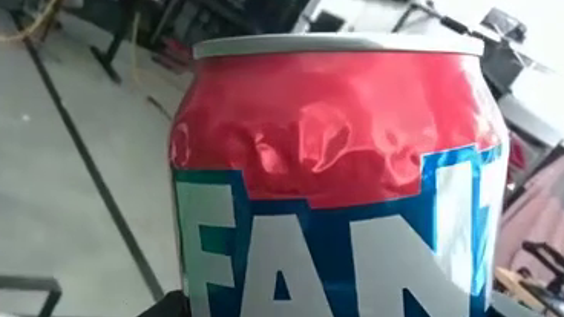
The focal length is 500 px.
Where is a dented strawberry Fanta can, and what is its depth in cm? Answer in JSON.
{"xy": [339, 253], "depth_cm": 7.6}
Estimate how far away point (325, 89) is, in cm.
7.5
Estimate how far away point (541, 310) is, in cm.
237.7
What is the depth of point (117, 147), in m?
3.20
